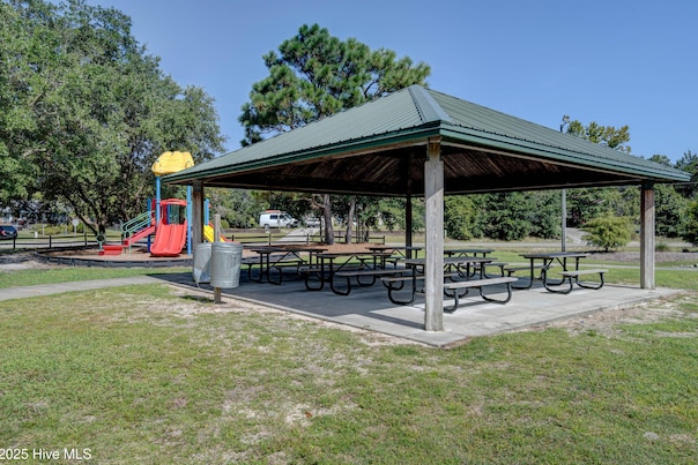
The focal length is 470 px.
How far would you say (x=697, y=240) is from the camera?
1038 inches

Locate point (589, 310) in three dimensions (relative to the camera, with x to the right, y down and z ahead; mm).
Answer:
(3833, 1248, 7411)

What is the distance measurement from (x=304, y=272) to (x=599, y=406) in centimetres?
728

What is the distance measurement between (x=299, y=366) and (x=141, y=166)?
23.1 metres

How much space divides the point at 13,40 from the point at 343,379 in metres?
14.4

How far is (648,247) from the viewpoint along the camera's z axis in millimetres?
10047

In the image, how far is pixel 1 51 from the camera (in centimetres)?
1313

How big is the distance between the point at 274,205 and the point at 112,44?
13417 millimetres

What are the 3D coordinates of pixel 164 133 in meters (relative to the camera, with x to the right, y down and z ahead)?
(-8.99, -4.86, 23.00)

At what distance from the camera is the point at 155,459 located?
2.87 m

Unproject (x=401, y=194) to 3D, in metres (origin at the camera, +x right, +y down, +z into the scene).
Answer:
(1.78, -1.29, 15.80)

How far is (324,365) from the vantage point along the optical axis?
4.71 meters

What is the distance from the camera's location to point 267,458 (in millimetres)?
2878

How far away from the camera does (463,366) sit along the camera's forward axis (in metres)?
4.63

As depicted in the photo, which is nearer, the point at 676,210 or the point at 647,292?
the point at 647,292

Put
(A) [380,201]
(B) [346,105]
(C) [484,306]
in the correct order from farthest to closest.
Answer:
(A) [380,201] → (B) [346,105] → (C) [484,306]

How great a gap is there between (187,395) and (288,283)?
24.4 feet

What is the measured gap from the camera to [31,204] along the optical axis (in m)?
27.4

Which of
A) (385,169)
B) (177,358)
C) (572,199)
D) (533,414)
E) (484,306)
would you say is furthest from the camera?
(572,199)

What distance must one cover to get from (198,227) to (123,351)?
6.29m

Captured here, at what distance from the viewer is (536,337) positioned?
18.9 feet

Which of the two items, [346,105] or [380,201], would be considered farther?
[380,201]

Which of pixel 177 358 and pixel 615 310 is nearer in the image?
pixel 177 358
